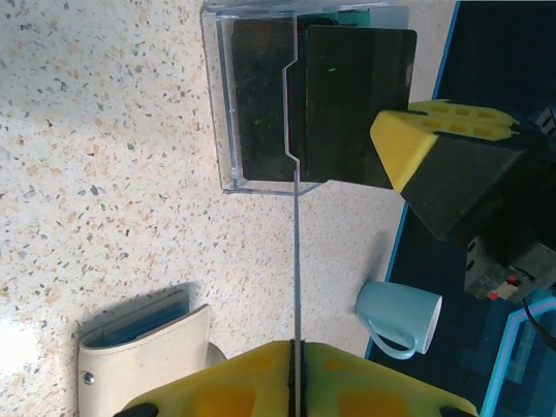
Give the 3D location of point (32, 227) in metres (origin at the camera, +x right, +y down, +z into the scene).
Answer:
(-0.097, 0.008, 0.161)

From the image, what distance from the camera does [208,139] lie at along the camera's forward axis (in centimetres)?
23.4

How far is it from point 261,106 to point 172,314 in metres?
0.131

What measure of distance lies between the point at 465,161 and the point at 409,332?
39.6 cm

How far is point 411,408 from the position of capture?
60 mm

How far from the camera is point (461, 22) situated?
720 millimetres

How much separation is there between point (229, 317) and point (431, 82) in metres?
0.529

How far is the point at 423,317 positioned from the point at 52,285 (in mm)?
455

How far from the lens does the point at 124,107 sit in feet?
0.600

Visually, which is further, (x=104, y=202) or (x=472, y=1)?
(x=472, y=1)

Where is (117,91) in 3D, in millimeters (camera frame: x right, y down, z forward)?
(-70, -51, 178)

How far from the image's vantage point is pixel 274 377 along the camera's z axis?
0.070 metres

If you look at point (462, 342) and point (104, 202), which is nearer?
point (104, 202)

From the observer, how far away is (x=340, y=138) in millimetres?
221

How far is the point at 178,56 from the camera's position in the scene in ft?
0.660

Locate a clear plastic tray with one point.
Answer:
[220, 101]

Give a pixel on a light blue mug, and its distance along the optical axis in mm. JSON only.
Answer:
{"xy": [402, 318], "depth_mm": 524}

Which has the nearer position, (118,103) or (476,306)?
(118,103)

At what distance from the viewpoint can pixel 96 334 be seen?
0.644ft
